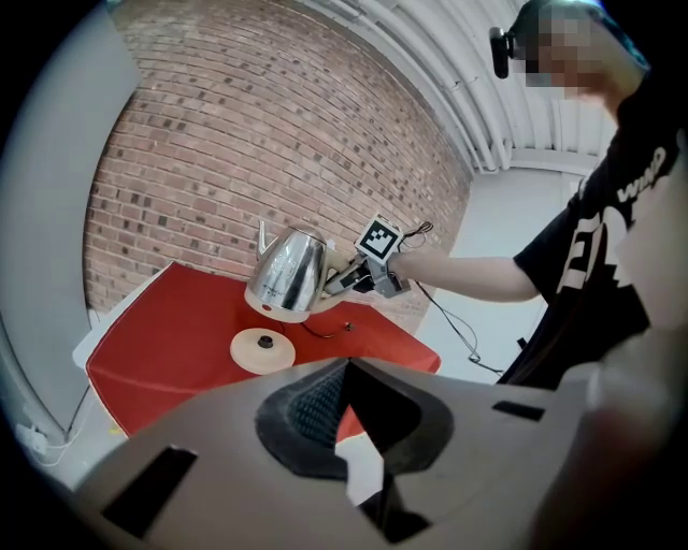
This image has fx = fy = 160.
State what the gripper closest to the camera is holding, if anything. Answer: Nothing, it appears empty
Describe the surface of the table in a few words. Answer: Red tabletop or cloth
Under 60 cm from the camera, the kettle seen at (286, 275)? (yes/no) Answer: yes
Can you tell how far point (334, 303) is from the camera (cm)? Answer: 36.7 cm
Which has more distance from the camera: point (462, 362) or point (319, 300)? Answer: point (462, 362)
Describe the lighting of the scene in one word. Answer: Bright
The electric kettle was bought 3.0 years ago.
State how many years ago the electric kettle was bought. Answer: The electric kettle was bought 3.0 years ago.
